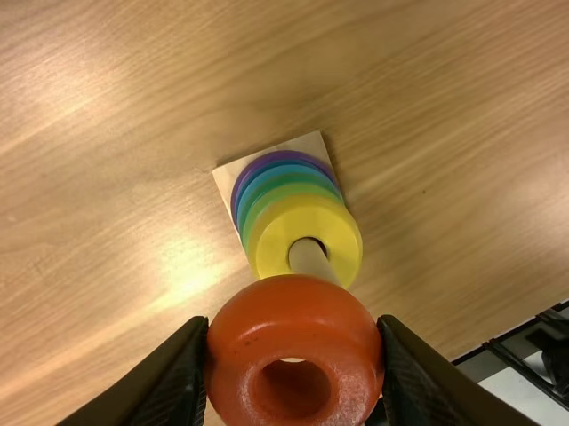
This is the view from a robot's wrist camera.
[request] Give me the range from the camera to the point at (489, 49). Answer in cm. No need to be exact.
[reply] 27
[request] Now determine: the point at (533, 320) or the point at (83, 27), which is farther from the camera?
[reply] point at (533, 320)
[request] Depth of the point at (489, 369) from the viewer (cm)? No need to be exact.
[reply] 34
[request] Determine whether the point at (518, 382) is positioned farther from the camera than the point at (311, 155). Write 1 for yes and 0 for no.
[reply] 1
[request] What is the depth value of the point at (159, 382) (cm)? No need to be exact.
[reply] 6
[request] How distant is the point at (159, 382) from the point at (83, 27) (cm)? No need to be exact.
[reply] 27
